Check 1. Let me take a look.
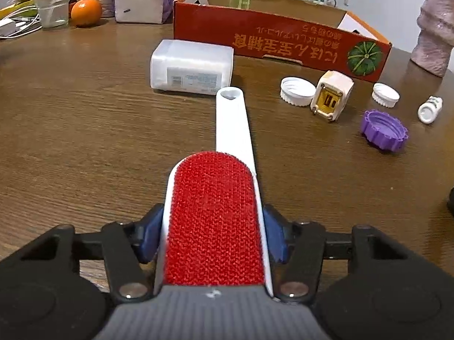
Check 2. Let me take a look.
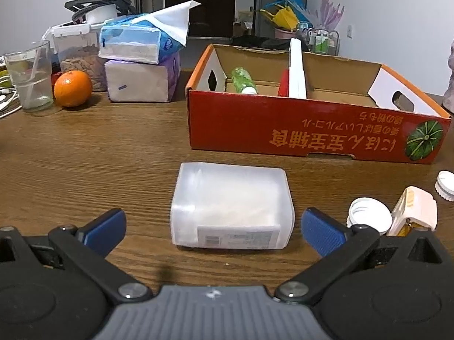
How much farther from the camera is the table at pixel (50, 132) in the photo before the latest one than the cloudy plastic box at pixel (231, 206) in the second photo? 4.6 cm.
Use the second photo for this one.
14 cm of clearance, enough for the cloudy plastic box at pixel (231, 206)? Yes.
